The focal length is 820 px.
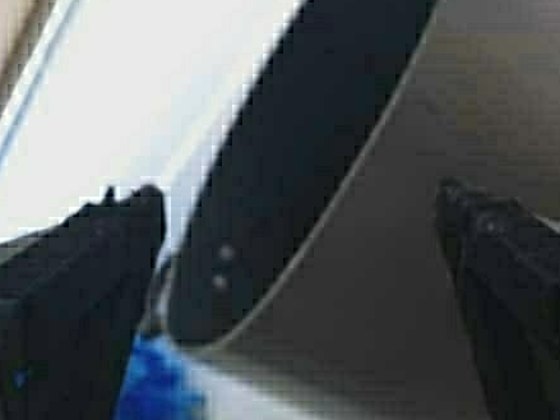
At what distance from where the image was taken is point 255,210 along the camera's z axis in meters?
0.518

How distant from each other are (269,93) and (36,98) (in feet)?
1.675

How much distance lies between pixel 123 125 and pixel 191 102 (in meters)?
0.094

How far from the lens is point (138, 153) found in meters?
0.967

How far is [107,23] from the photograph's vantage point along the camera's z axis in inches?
33.66

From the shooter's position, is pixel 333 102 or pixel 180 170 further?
pixel 180 170

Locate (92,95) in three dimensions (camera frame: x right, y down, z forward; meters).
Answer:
(-0.209, -0.128, 0.922)

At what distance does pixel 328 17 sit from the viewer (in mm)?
488

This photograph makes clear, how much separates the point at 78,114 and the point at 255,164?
0.482 meters

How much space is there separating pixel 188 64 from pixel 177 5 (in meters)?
0.070

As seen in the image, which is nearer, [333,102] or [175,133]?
[333,102]

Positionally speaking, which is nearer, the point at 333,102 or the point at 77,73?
the point at 333,102

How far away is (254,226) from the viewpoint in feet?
1.691

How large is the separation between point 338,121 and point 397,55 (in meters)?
0.059

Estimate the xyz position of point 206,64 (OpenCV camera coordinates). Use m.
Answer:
(-0.079, -0.155, 0.871)

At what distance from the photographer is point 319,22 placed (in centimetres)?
49.1

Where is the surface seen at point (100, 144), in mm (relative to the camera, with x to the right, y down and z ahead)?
(-210, -76, 970)

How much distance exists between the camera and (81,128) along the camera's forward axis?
0.958 meters

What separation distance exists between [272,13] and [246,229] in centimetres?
36.9

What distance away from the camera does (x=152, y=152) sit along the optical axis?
961 millimetres

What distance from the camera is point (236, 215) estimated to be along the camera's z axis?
0.512m
